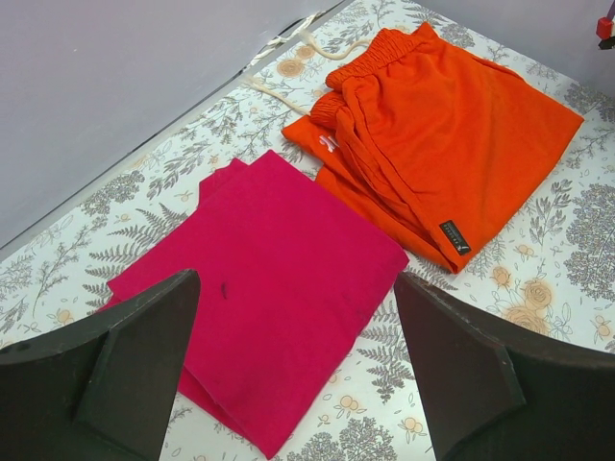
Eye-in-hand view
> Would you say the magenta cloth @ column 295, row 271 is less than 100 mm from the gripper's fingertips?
Nope.
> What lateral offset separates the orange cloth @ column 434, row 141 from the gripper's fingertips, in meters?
0.156 m right.
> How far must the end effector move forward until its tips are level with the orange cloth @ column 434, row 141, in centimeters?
Approximately 28.0 cm.
